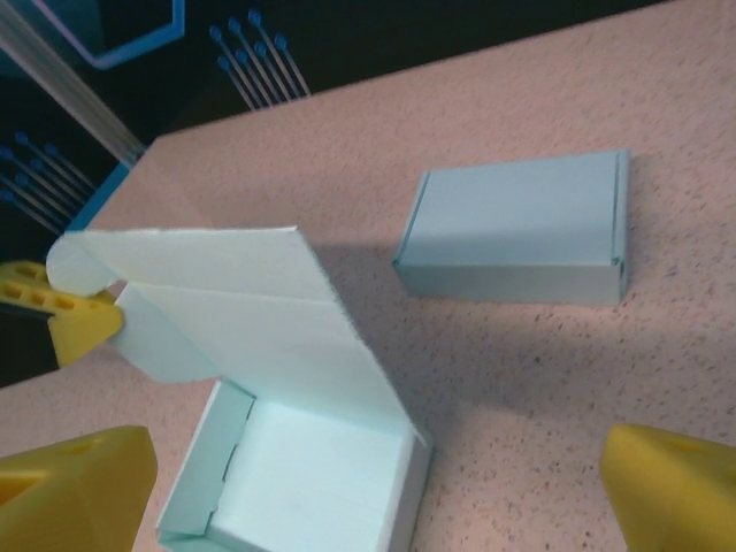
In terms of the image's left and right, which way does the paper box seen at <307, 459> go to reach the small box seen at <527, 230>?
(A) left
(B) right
B
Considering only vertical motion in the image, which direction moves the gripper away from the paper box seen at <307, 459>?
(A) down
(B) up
B
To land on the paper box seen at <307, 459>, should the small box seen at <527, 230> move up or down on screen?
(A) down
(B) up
A
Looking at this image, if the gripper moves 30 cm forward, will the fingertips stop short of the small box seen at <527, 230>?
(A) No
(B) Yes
A
